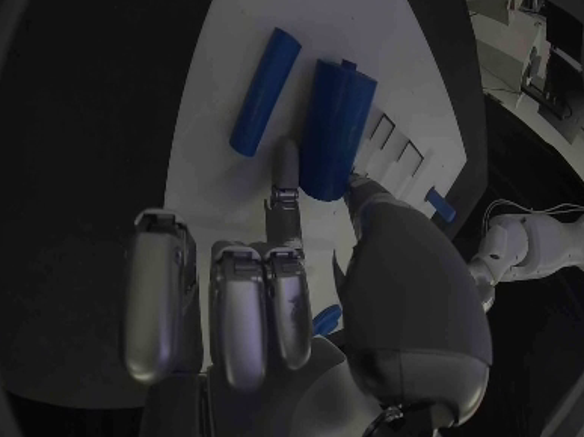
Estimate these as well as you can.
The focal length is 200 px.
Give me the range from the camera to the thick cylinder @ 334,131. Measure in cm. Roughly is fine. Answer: 10
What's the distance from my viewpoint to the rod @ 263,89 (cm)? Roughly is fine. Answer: 8
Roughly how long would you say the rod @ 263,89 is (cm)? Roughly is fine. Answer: 5
